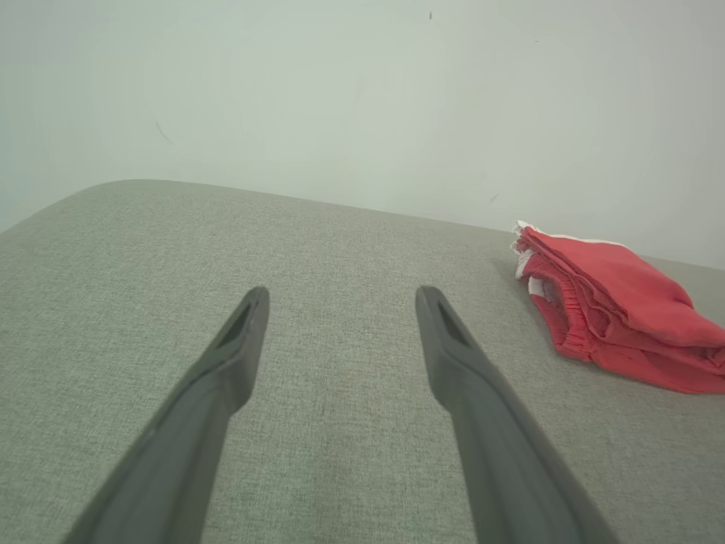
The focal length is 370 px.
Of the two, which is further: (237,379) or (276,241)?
(276,241)

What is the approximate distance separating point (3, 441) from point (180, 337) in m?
0.102

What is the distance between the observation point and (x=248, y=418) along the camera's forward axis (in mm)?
198

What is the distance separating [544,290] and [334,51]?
47.2 centimetres

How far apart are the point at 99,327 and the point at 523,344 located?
1.001 feet

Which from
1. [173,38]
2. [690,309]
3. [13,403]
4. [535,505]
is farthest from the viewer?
[173,38]

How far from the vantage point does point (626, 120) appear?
62.3 centimetres

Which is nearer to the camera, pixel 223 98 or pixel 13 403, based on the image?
pixel 13 403

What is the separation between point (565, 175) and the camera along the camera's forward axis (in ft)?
2.188

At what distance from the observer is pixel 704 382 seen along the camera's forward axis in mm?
269

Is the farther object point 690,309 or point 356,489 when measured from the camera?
point 690,309

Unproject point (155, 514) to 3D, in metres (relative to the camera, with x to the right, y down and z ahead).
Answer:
(-0.031, 0.037, 0.051)

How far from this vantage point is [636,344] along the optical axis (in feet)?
0.857

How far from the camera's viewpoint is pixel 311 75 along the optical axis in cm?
58.4

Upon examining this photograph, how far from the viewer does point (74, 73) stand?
567 millimetres

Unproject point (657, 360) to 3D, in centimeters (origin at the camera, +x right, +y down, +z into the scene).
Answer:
(21.2, 6.3, 26.6)

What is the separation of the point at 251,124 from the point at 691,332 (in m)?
0.618

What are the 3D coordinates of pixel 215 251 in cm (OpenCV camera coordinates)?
(-13.2, -1.9, 32.6)

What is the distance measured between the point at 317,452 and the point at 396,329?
11.1cm

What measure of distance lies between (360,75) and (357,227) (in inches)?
12.01

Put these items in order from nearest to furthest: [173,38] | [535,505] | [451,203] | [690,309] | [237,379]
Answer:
[535,505] < [237,379] < [690,309] < [173,38] < [451,203]

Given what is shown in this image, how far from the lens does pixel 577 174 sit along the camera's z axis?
666 mm

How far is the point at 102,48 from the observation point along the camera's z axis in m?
0.553
